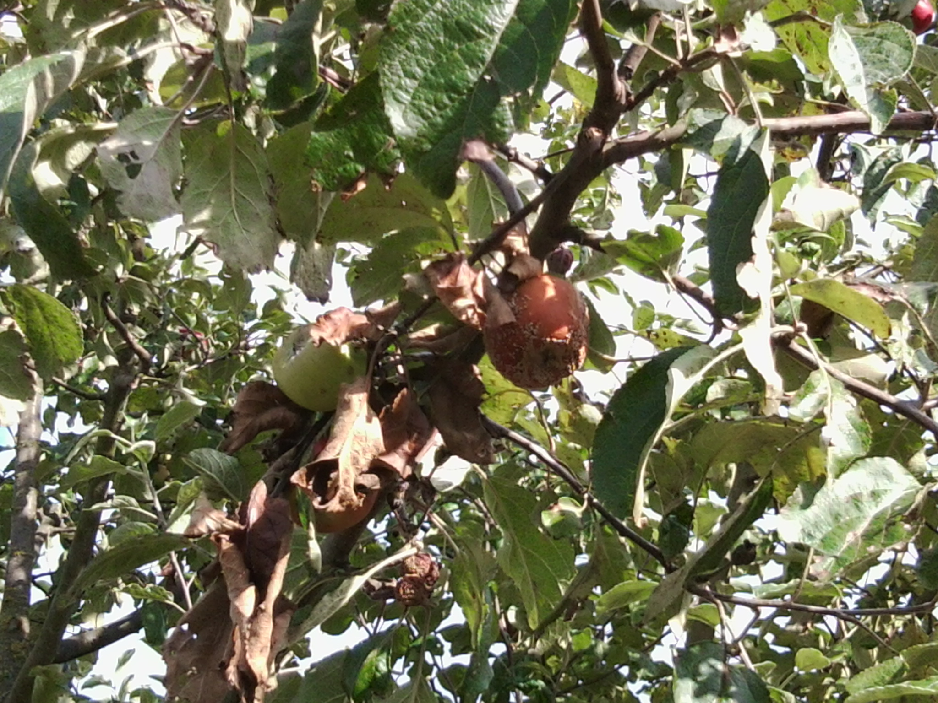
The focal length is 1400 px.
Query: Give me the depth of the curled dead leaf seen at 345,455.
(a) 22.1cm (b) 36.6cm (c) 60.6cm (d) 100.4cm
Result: (c)
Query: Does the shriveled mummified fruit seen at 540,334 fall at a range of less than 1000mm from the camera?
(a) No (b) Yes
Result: (b)
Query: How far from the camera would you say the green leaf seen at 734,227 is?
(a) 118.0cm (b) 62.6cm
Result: (b)
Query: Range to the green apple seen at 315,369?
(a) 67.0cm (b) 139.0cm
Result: (a)
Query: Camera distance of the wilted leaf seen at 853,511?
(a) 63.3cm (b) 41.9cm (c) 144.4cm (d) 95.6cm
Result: (a)
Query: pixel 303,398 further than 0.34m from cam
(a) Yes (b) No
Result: (a)
